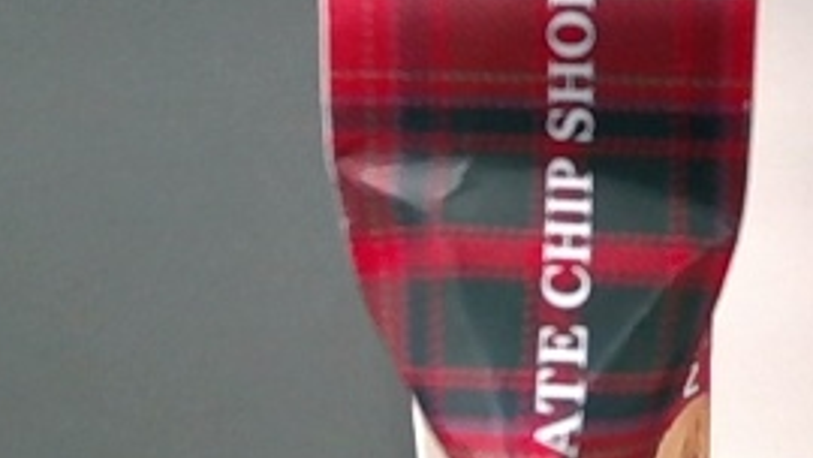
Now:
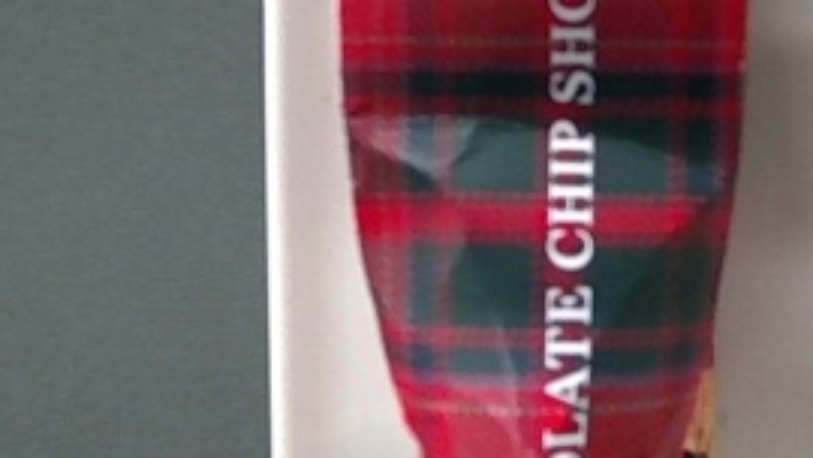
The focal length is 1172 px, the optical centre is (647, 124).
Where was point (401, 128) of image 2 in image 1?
moved
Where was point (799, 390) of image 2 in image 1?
hidden
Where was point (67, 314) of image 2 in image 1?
[292, 93]
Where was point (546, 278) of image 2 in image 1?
moved
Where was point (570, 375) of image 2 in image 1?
moved
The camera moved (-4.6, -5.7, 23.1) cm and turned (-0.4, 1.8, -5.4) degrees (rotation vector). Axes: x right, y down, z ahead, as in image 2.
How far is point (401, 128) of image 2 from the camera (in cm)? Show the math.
Match in image 1: it moved, so can't triangulate
Depth ≈ 11.0 cm
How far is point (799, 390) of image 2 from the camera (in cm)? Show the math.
Match in image 1: hidden, so can't triangulate
Depth ≈ 18.7 cm
